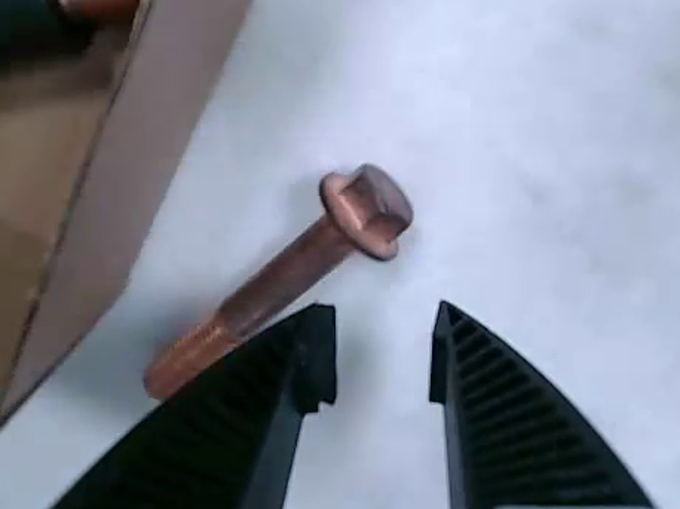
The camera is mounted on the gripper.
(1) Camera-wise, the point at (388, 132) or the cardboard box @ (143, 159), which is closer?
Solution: The point at (388, 132) and the cardboard box @ (143, 159) differ in depth, and the closer of them is the cardboard box @ (143, 159).
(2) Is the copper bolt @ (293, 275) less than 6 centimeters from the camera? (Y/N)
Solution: N
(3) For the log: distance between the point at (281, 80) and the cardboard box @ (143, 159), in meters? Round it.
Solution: The segment joining the point at (281, 80) and the cardboard box @ (143, 159) has a length of 0.04 meters.
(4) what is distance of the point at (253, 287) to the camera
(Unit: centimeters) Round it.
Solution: The estimated depth of the point at (253, 287) from the camera is 14 centimeters.
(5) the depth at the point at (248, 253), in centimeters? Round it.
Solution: Along the camera's viewing axis, the point at (248, 253) is 15 centimeters out.
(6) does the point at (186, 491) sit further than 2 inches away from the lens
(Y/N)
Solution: Y
